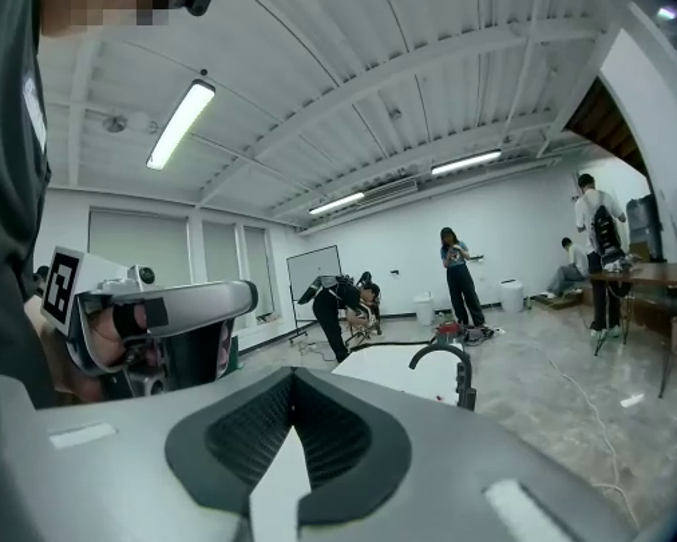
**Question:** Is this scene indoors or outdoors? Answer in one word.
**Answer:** Indoors

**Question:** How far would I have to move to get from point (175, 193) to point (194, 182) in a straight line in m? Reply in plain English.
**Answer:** Estimated: 0.38 m.

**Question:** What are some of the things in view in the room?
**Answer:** People, a whiteboard, ceiling lights, white bins, a wooden table

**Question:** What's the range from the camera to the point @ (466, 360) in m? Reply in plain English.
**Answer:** Its depth is about 0.61 m.

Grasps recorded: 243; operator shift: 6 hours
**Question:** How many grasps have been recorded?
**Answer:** 243 grasps

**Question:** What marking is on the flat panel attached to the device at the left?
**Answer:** It has a black and white square marker pattern.

